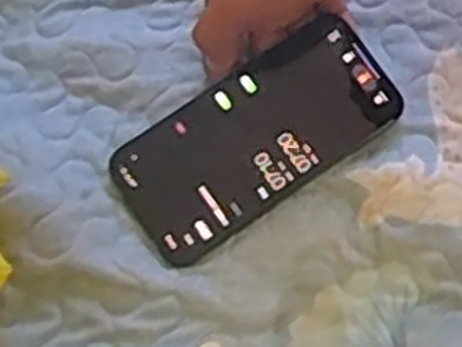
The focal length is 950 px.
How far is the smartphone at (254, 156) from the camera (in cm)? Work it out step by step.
Edge pixels: (133, 219), (372, 54)
True size parallel to the image plane ≈ 16.4 cm
Apparent size = sqrt((372 - 133)^2 + (219 - 54)^2) = 290 px
Depth = focal length * true size / apparent size = 950 * 16.4 / 290 = 53.7 cm
